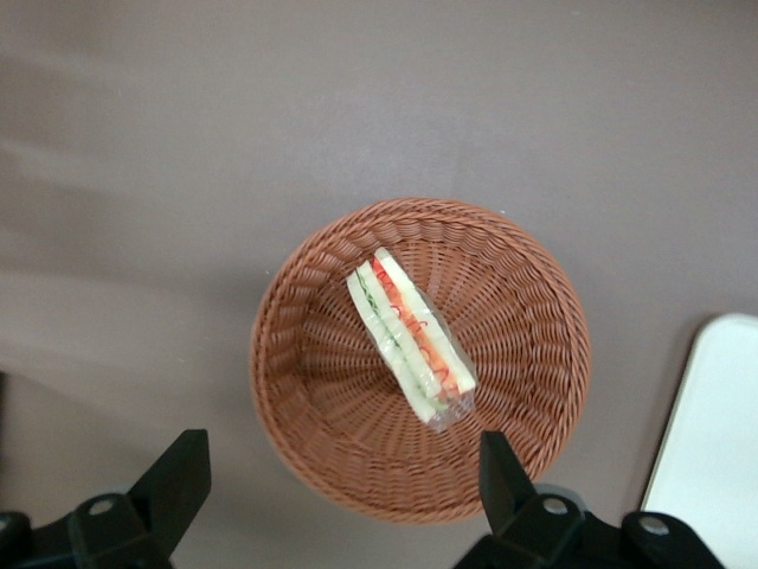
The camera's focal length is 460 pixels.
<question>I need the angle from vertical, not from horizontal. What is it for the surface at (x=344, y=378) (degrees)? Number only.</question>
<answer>87</answer>
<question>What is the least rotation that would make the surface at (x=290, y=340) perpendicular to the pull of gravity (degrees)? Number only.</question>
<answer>62</answer>
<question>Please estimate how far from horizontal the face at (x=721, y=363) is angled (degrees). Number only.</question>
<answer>0</answer>
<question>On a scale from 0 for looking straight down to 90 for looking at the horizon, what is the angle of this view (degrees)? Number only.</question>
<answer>8</answer>
